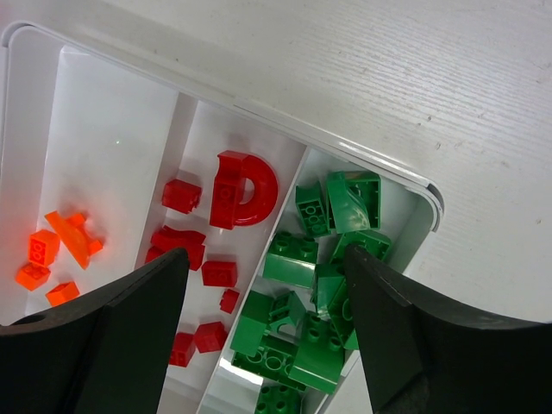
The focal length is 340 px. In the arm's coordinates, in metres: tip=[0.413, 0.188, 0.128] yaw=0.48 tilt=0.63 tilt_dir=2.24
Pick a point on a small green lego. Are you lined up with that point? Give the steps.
Small green lego: at (290, 262)
Going straight down, the gripper lands at: (284, 212)
Error right in the picture ~ 0.005 m
Error up in the picture ~ -0.030 m
Picture right, in the arm's axes = (cos(yaw), sin(yaw)) = (cos(0.48), sin(0.48)) = (0.887, 0.462)
Picture up, in the arm's axes = (-sin(yaw), cos(yaw)) = (-0.462, 0.887)
Move = error right * picture right + error up * picture up = 0.005 * (0.887, 0.462) + (-0.030) * (-0.462, 0.887) = (0.018, -0.024) m
Target = tip + move = (0.413, 0.188) + (0.018, -0.024) = (0.431, 0.164) m
Distance to move = sqrt(0.018**2 + (-0.024)**2) = 0.030 m
Lined up (within 0.02 m)? 0.030 >= 0.02, so no
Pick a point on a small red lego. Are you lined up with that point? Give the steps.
Small red lego: at (210, 336)
Going straight down, the gripper lands at: (284, 212)
Error right in the picture ~ -0.061 m
Error up in the picture ~ -0.106 m
Picture right, in the arm's axes = (cos(yaw), sin(yaw)) = (cos(0.48), sin(0.48)) = (0.887, 0.462)
Picture up, in the arm's axes = (-sin(yaw), cos(yaw)) = (-0.462, 0.887)
Move = error right * picture right + error up * picture up = -0.061 * (0.887, 0.462) + (-0.106) * (-0.462, 0.887) = (-0.005, -0.122) m
Target = tip + move = (0.413, 0.188) + (-0.005, -0.122) = (0.408, 0.066) m
Distance to move = sqrt((-0.005)**2 + (-0.122)**2) = 0.122 m
Lined up (within 0.02 m)? 0.122 >= 0.02, so no
